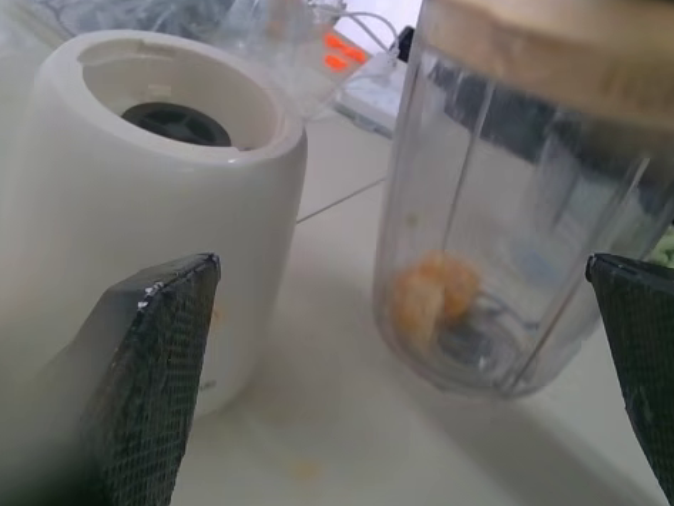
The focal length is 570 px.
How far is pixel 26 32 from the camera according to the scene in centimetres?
50.2

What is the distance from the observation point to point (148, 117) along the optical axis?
0.238m

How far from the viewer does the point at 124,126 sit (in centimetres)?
20.0

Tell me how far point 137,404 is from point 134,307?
12 millimetres

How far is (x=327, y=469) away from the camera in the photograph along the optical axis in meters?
0.287

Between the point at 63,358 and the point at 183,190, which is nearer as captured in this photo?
the point at 63,358

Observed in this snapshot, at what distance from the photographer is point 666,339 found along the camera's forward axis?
77mm

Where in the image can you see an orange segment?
(432,300)

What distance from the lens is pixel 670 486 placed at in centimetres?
7.5

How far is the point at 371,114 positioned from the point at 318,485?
0.438 meters

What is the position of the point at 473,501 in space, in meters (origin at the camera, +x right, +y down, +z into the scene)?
(0.074, 0.135, 0.308)

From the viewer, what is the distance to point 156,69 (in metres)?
0.253

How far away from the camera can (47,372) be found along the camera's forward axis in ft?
0.209

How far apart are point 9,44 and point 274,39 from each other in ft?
0.855

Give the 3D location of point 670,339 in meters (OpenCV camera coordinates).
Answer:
(0.046, 0.012, 0.076)

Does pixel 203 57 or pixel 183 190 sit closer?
pixel 183 190

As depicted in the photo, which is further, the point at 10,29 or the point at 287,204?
the point at 10,29

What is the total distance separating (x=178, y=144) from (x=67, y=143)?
43 millimetres
